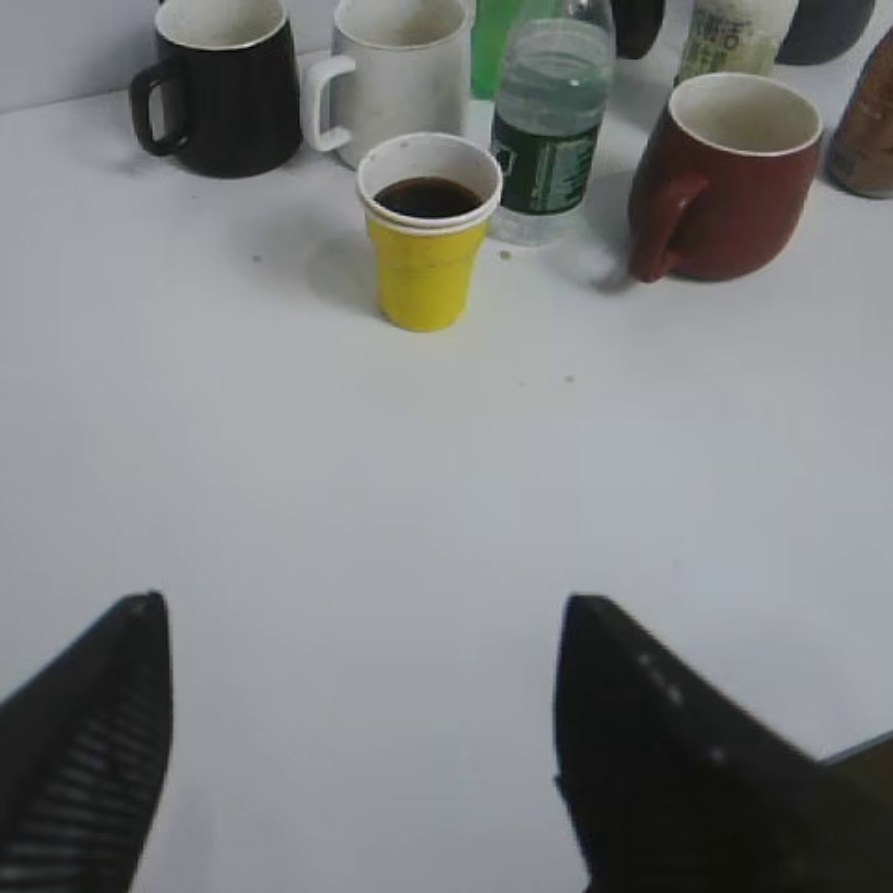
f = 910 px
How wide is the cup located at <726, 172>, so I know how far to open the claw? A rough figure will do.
9 cm

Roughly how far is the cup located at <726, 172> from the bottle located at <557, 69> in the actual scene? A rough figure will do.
10 cm

